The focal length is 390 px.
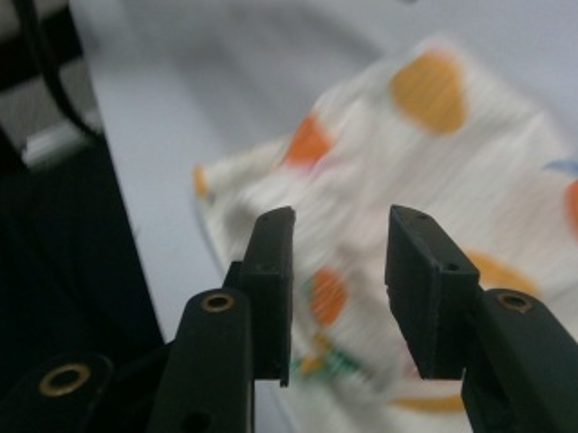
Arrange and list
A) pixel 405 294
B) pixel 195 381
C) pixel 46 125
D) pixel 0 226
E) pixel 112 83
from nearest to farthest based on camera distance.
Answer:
pixel 195 381 → pixel 405 294 → pixel 112 83 → pixel 0 226 → pixel 46 125

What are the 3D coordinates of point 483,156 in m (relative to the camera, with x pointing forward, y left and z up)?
(0.157, -0.080, 0.025)

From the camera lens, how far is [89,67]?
0.869ft

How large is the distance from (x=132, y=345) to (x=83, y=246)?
0.273 feet

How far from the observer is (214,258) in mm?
175

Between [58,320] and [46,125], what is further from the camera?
[46,125]

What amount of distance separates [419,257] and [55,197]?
12.38 inches

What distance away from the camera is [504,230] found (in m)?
0.138

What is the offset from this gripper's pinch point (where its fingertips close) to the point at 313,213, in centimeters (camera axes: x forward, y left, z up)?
(3.9, 0.4, 0.9)

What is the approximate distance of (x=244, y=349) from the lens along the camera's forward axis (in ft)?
0.193

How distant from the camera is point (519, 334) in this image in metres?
0.059

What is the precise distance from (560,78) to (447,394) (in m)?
0.171

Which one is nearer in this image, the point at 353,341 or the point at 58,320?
the point at 353,341

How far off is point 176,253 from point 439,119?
130 mm

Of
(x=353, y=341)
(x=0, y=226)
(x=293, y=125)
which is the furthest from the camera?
(x=0, y=226)

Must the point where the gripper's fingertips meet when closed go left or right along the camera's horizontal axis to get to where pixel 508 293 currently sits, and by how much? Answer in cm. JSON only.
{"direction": "right", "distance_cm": 2.7}

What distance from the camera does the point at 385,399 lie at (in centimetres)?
12.9

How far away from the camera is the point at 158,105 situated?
0.233m

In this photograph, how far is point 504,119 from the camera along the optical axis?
16.0 centimetres

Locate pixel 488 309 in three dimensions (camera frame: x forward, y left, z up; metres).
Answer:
(0.066, -0.034, -0.016)

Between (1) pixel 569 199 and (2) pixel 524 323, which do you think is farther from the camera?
(1) pixel 569 199

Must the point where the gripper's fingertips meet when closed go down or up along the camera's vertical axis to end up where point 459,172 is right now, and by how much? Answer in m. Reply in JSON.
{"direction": "up", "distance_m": 0.027}

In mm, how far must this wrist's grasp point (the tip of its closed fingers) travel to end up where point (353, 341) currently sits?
35

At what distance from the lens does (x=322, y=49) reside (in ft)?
0.763

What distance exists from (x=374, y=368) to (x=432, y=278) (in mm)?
64

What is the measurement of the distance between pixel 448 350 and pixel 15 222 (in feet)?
1.075

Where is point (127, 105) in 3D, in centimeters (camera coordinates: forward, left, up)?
(23.8, 9.7, 6.7)
